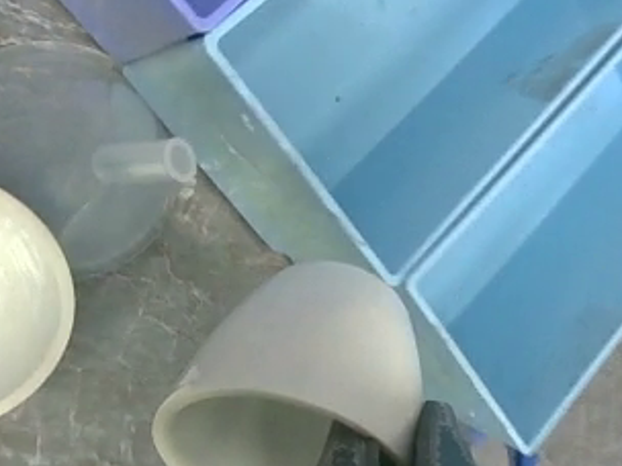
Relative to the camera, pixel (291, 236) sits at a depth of 9 in.
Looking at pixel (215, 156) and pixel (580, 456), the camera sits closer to pixel (215, 156).
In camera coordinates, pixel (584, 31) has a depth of 10 in.
